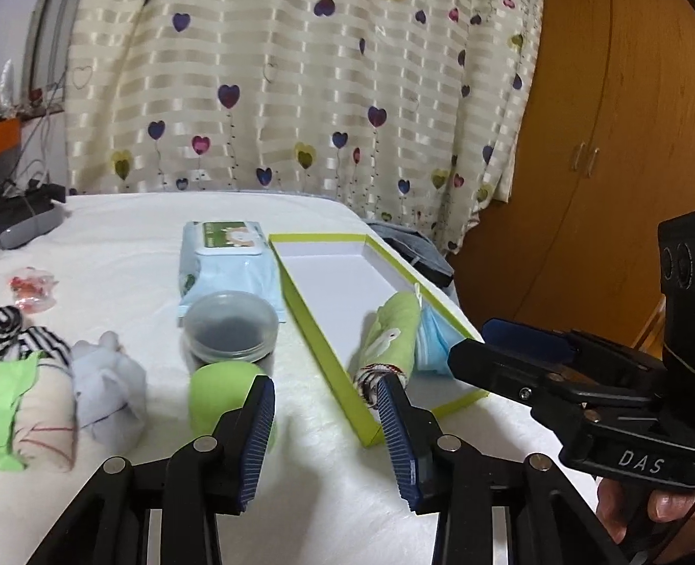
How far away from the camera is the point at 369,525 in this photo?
159 mm

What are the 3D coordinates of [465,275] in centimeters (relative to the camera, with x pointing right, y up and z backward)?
(46.0, 3.3, -116.3)

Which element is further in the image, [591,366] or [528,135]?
[528,135]

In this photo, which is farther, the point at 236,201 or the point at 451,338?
the point at 236,201

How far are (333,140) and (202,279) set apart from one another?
65.0 centimetres

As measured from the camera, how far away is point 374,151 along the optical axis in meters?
0.915

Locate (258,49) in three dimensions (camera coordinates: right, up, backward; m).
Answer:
(-0.189, 0.536, -0.552)

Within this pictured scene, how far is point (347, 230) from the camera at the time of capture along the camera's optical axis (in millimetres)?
552

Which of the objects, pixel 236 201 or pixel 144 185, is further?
pixel 144 185

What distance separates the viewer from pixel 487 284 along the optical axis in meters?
1.079

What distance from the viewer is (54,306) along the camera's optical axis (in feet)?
0.744

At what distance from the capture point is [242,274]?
26.3 centimetres

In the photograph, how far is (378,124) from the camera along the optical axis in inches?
34.03

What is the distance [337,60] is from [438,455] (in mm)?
840

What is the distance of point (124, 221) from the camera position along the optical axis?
404 millimetres

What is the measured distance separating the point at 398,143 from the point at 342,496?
0.920 metres

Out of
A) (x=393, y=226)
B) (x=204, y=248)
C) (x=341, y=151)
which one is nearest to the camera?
(x=204, y=248)

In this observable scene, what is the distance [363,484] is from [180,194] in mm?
563

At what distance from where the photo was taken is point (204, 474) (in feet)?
0.202

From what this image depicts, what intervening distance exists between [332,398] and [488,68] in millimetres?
1059

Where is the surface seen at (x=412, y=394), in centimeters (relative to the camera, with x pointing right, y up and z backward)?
(5.9, -9.9, -26.3)

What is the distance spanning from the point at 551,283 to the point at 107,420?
3.511 ft

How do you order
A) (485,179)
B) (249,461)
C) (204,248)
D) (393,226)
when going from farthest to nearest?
(485,179), (393,226), (204,248), (249,461)
